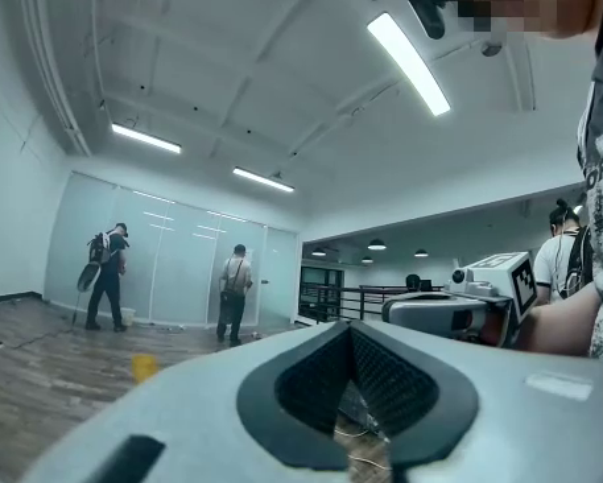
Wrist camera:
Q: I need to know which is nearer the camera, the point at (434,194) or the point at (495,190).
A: the point at (495,190)
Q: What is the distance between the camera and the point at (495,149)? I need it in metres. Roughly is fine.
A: 1.8 meters
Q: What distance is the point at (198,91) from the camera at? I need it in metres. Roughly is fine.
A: 2.8 meters
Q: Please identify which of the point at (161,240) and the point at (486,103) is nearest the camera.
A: the point at (486,103)
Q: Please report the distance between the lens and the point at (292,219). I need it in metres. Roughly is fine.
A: 5.4 meters
